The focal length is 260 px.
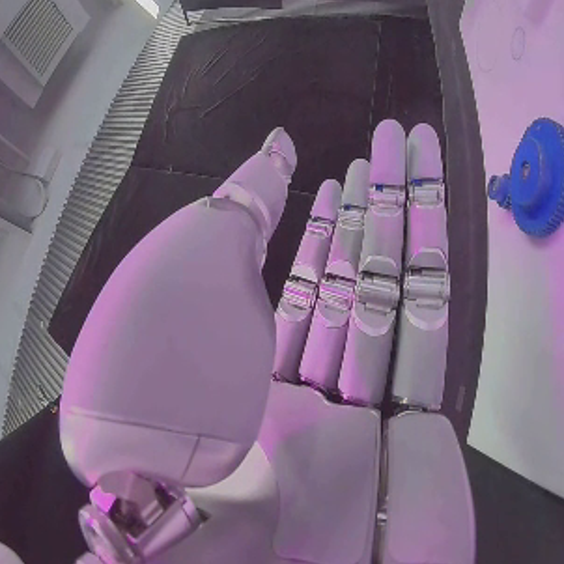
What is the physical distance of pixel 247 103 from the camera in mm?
901

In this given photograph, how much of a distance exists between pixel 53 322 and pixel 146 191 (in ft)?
2.219

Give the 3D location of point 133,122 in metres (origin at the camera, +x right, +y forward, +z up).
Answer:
(-0.843, 1.159, 0.718)

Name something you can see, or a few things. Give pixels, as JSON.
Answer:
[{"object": "palm", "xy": [299, 437]}]

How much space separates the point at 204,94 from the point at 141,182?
442 mm

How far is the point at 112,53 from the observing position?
53.67 inches

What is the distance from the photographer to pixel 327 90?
2.655 feet

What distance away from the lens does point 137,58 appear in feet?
4.510

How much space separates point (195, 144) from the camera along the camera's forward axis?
3.075 feet

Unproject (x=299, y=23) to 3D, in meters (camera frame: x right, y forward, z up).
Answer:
(0.114, 0.933, 0.955)

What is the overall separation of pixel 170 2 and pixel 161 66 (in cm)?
89.2

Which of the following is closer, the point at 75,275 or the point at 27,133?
the point at 75,275

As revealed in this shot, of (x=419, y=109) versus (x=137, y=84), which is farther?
(x=137, y=84)

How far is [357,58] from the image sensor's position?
2.641ft

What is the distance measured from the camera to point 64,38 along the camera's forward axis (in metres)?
1.086

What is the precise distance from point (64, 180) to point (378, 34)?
1.926m

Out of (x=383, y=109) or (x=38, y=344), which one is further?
(x=38, y=344)

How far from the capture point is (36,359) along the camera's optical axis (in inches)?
37.10
